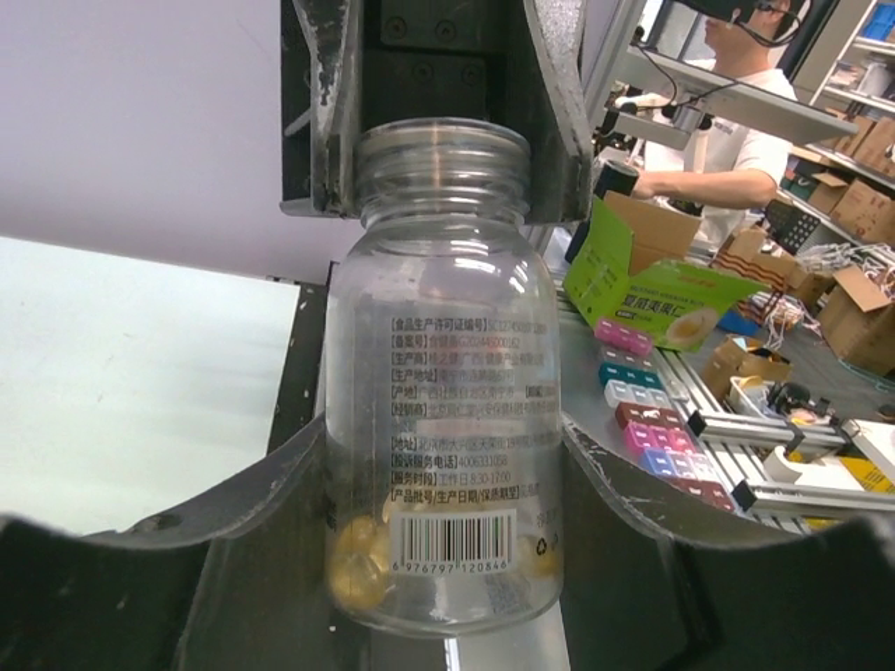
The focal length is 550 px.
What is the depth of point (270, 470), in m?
0.10
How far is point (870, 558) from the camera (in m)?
0.04
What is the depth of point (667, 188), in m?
1.11
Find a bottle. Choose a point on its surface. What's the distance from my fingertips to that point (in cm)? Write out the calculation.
Where the fingertips would meet: at (445, 405), depth: about 14.9 cm
Bottle: at (445, 534), depth: about 9.9 cm
Ahead = object depth - fingertip depth = 9.9 - 14.9 = -5.0 cm
Right of the fingertips: about 0.1 cm
Down from the fingertips: about 1.8 cm
Straight-line distance = sqrt(ahead^2 + right^2 + down^2) = sqrt((-5.0)^2 + 0.1^2 + 1.8^2) = 5.3 cm
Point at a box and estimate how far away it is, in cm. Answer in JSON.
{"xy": [856, 320], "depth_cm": 343.7}
